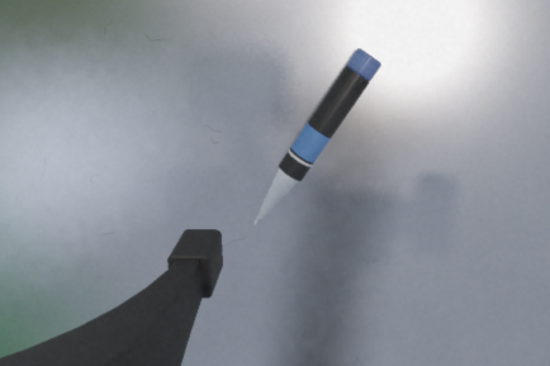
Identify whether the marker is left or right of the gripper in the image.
left
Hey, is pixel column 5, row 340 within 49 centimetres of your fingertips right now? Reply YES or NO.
YES
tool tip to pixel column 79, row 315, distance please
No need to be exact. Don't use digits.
twenty-five centimetres
